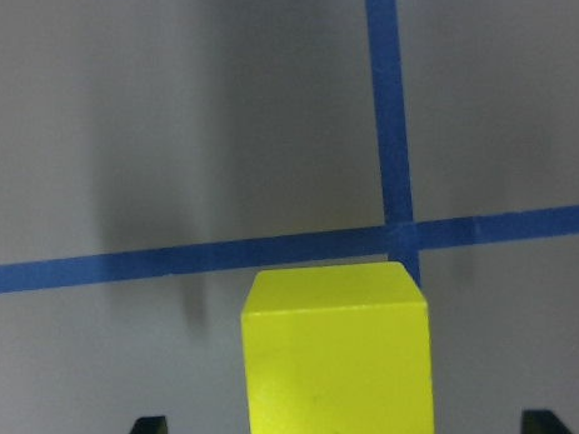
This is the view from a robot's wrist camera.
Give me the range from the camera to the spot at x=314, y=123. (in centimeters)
Around 19.4 cm
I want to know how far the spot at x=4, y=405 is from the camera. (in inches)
Around 8.3 in
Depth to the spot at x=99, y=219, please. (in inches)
Around 7.9 in
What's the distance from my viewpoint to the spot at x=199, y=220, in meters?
Around 0.200 m
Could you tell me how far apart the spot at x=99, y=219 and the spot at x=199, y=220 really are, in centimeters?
Around 3.5 cm
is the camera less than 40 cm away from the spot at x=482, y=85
Yes
